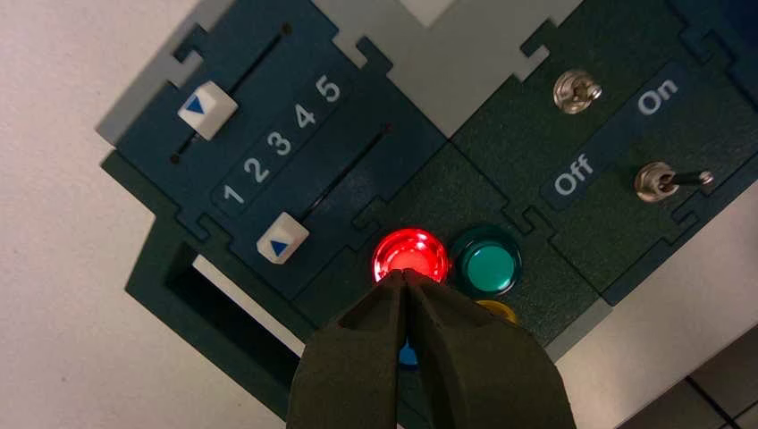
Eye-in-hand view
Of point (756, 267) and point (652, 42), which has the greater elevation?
Point (652, 42).

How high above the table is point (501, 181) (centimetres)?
Around 8.5 cm.

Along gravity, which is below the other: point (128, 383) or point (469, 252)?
Point (128, 383).

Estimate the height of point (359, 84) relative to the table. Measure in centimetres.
Around 8.5 cm.

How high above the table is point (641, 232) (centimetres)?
Around 8.5 cm.

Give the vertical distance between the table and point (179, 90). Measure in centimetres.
Around 8.6 cm.

